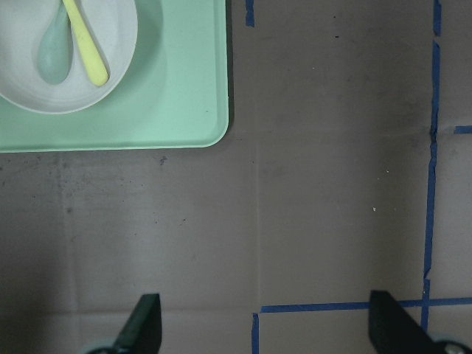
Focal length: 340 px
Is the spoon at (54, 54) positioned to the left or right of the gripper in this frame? The answer is left.
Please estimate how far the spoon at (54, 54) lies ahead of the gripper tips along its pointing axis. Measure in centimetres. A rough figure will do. 28 centimetres along the approach axis.
